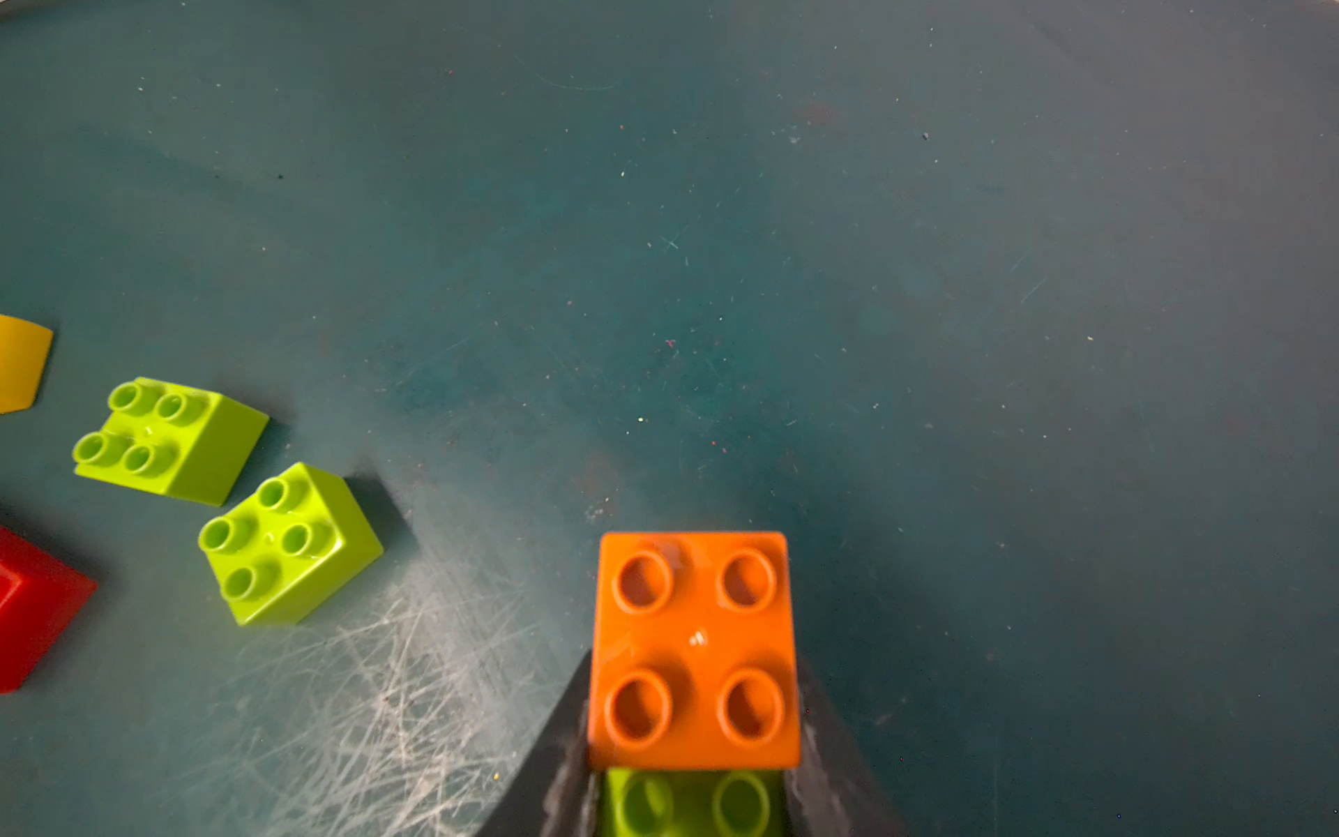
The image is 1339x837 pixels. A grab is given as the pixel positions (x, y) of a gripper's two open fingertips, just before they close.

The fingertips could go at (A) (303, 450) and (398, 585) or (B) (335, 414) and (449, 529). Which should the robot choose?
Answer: A

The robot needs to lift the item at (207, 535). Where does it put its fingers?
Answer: [[222, 613], [388, 482]]

